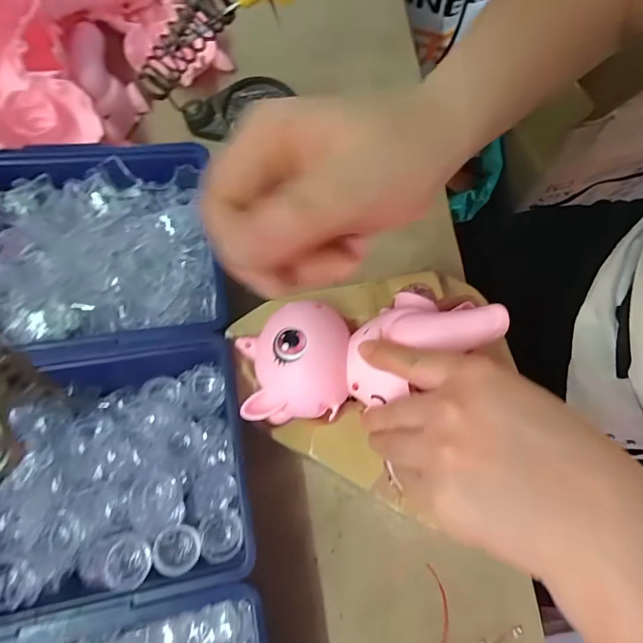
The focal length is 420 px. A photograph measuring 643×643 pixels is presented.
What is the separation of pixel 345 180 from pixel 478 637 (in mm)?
288

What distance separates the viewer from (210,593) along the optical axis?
0.229 m

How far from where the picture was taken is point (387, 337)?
234 millimetres

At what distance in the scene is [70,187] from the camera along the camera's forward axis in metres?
0.302

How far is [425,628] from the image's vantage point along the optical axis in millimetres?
260

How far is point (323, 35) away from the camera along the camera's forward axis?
0.417m

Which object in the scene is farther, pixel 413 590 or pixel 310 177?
pixel 413 590

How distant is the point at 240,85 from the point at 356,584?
0.409 meters

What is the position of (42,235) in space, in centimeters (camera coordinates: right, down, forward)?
(-17.7, -5.4, 29.5)

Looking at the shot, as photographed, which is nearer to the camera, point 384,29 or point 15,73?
point 15,73

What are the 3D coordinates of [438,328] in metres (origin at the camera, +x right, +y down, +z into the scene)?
(0.064, 0.004, 0.224)

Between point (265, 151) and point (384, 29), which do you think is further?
point (384, 29)

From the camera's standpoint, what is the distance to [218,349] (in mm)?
290

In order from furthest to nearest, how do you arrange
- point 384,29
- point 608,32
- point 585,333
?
point 384,29
point 585,333
point 608,32

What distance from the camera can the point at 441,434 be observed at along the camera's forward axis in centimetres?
16.1

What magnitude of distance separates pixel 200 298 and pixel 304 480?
0.147 metres

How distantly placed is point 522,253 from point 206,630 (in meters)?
0.465

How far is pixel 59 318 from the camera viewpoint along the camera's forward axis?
0.281 metres

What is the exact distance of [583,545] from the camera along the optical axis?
13.3 centimetres

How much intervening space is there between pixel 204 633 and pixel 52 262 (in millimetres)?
241

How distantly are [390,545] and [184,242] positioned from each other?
256 millimetres

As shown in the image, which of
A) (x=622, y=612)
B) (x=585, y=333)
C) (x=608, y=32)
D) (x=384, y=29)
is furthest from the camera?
(x=384, y=29)

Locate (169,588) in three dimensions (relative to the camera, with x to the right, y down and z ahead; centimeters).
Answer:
(-8.0, 14.4, 22.9)
